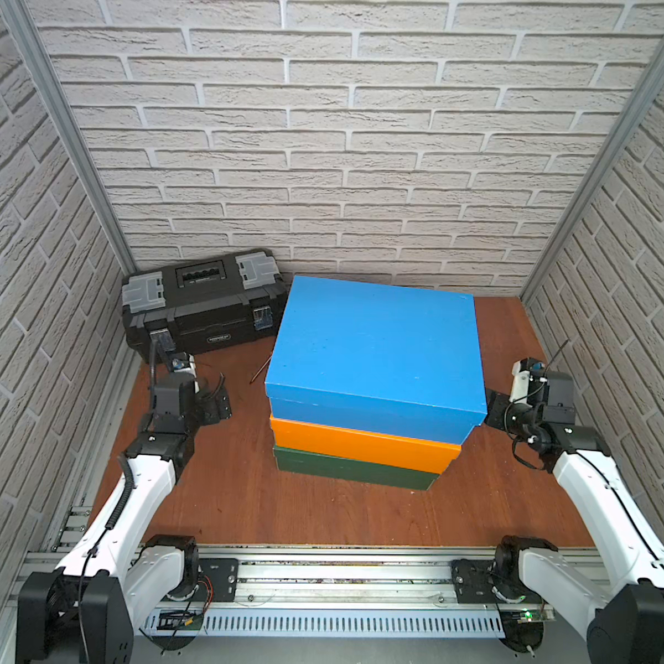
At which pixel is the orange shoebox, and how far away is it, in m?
(378, 448), 0.682 m
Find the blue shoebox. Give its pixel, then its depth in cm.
(327, 372), 63.3 cm
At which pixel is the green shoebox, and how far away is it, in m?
(290, 461), 0.813 m
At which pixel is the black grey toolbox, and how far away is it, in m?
(248, 289), 1.002 m
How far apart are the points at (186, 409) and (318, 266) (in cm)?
66.4
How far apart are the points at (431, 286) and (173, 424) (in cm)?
89.4
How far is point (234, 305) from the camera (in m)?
0.989
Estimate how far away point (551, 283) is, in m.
1.149
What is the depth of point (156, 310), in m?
0.958
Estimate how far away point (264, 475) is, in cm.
88.6
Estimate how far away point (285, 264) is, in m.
1.186
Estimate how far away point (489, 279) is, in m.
1.226
